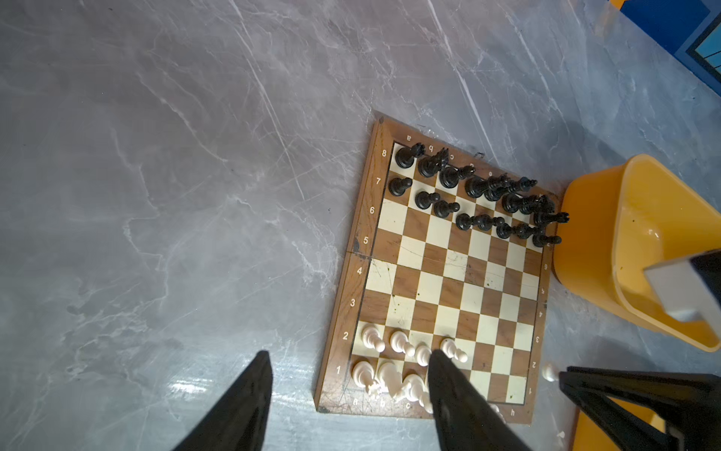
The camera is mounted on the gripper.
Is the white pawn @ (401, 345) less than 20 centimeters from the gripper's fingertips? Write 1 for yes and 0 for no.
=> 1
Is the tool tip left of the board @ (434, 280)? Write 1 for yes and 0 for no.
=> 1
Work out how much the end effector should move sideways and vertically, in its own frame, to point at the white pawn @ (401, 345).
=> right 4.4 centimeters and down 9.5 centimeters
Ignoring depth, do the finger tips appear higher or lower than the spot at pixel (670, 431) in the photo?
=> higher
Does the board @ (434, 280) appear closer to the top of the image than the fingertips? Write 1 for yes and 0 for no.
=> 1
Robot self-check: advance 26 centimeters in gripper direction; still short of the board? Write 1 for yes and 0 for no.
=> 0
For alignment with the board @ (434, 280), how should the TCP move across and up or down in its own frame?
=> right 8.1 centimeters and down 6.8 centimeters
